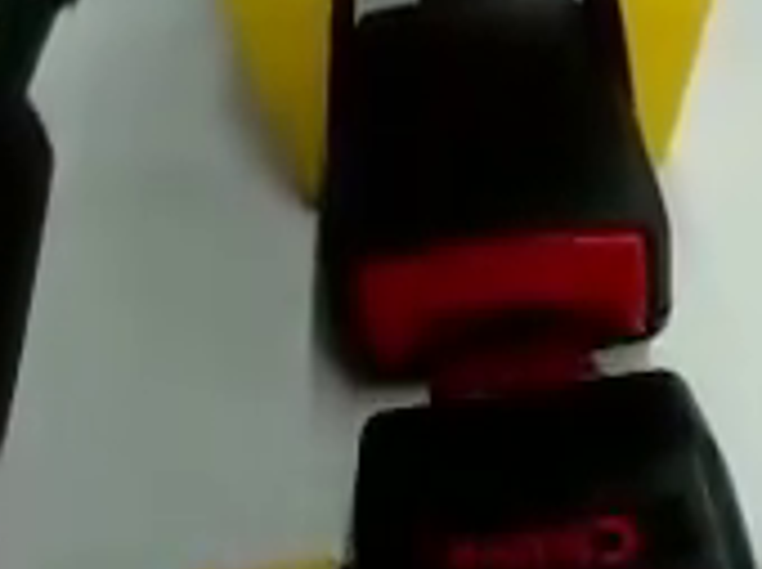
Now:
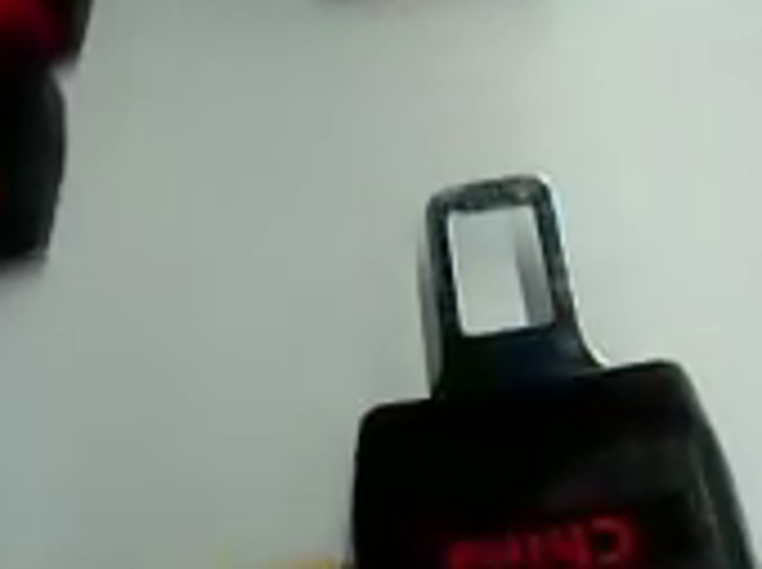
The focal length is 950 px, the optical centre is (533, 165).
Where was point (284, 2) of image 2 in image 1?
[276, 397]
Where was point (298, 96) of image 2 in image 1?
out of view
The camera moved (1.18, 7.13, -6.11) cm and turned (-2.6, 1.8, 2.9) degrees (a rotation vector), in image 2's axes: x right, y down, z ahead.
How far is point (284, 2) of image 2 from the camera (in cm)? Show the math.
In image 1: (276, 397)
Lens distortion: too large to triangulate
Depth by eye ≈ 21.1 cm
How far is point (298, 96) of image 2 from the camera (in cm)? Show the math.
In image 1: out of view, so can't triangulate
Depth by eye ≈ 19.0 cm
